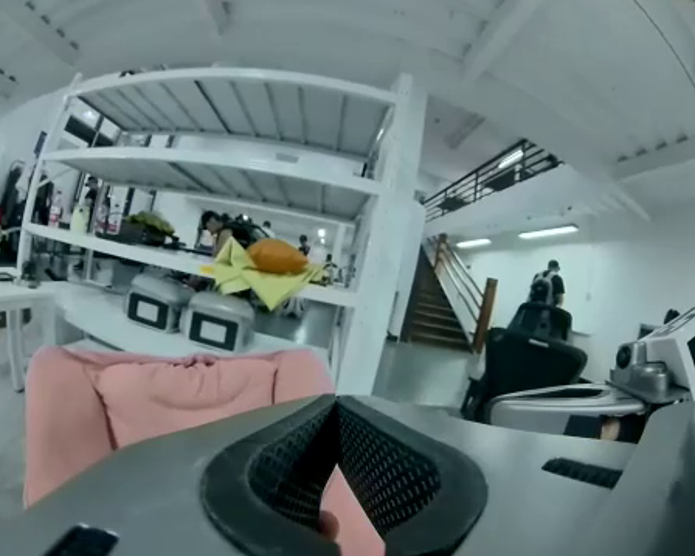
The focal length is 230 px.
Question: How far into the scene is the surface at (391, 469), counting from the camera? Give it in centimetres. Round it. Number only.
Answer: 7

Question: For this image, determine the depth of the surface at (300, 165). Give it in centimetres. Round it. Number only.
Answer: 76

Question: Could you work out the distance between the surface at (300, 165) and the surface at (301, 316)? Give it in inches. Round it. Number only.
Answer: 108

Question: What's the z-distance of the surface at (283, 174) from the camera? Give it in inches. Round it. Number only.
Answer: 30

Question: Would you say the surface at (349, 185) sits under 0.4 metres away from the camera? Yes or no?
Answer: No

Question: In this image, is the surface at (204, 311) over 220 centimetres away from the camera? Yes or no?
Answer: No

